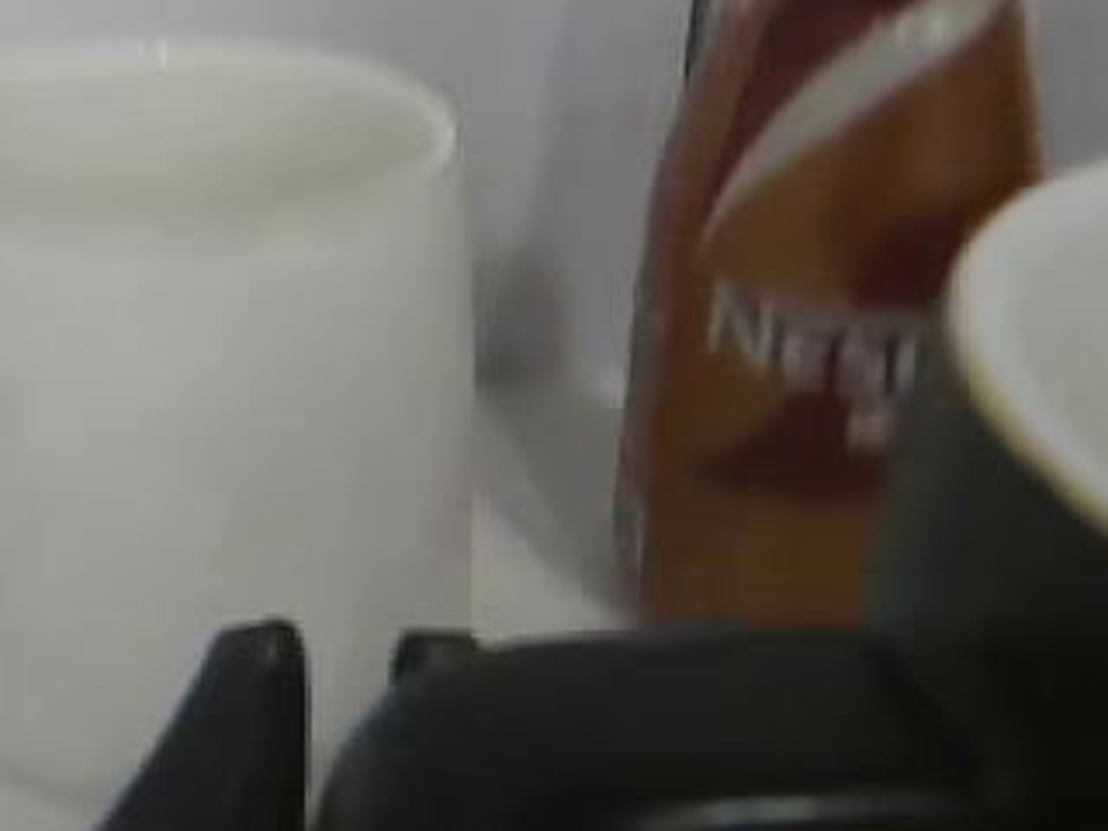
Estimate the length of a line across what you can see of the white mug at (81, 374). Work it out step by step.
True size ≈ 11.5 cm
Opposite edges: (75, 794), (87, 50)
Size in pixels = sqrt((87 - 75)^2 + (794 - 50)^2) = 744 px
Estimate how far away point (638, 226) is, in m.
0.353
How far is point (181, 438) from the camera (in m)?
0.214
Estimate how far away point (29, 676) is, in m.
0.228
